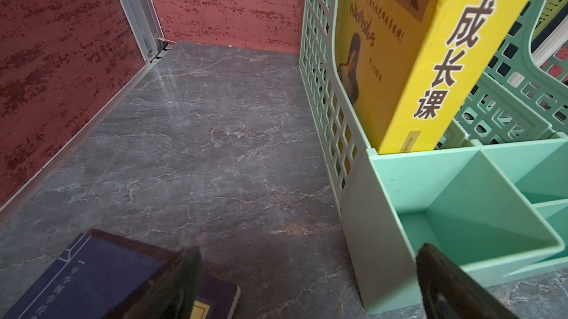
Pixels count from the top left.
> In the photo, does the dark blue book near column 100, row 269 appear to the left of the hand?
Yes.
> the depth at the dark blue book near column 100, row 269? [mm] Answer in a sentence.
The dark blue book near column 100, row 269 is at a depth of 156 mm.
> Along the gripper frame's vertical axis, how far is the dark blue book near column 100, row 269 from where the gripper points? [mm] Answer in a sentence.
Aligning the fingers with the dark blue book near column 100, row 269, as seen in the wrist camera, takes a vertical move of 64 mm down.
